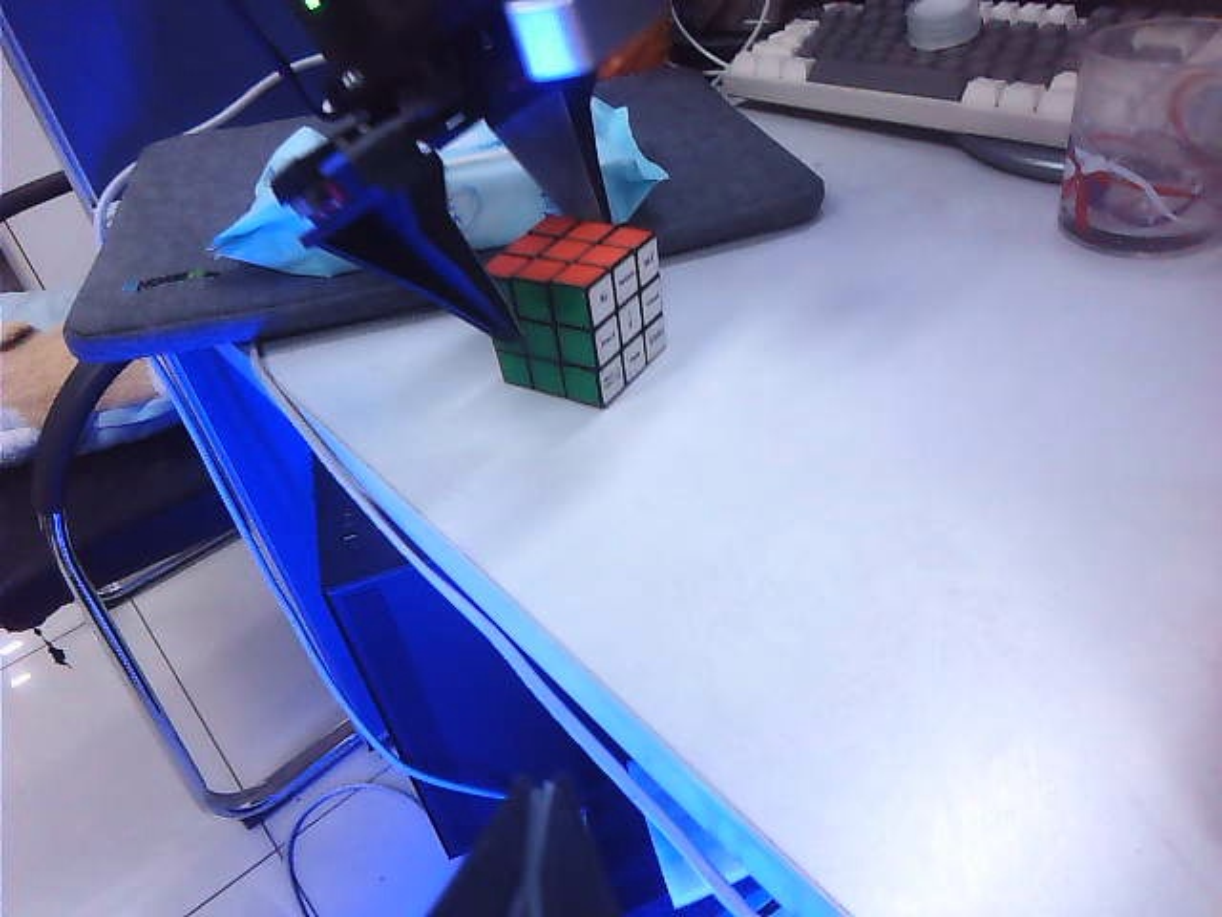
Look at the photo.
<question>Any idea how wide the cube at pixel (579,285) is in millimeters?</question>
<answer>65</answer>
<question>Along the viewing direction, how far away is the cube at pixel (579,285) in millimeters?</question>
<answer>347</answer>
